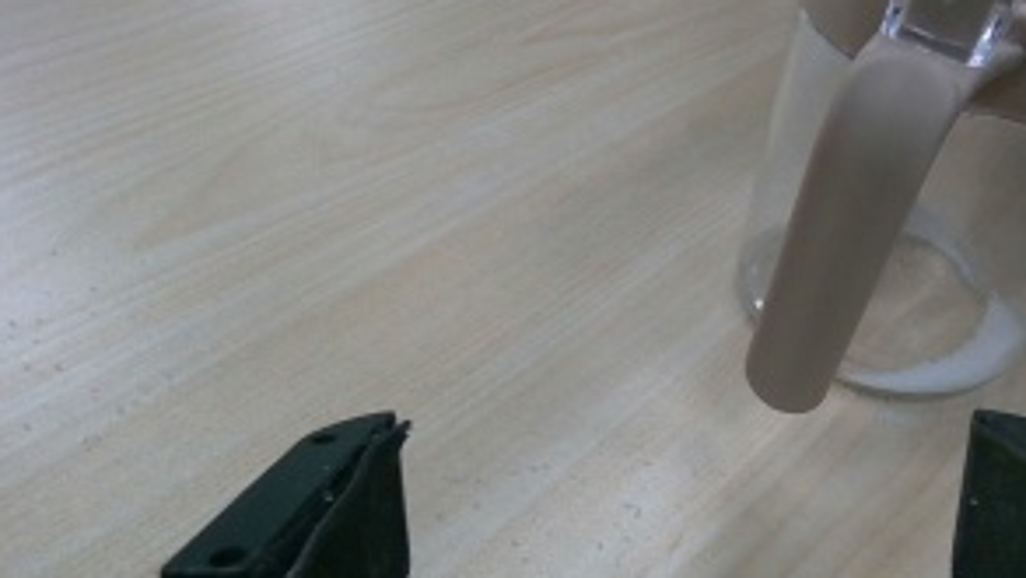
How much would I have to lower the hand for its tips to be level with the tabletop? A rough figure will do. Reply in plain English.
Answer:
The tool tip's height over the tabletop is 2 in.
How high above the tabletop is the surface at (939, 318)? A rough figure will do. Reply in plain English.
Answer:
The surface at (939, 318) is 1 in above the tabletop.
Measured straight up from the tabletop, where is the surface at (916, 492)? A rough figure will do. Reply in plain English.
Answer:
The surface at (916, 492) is 0 in above the tabletop.
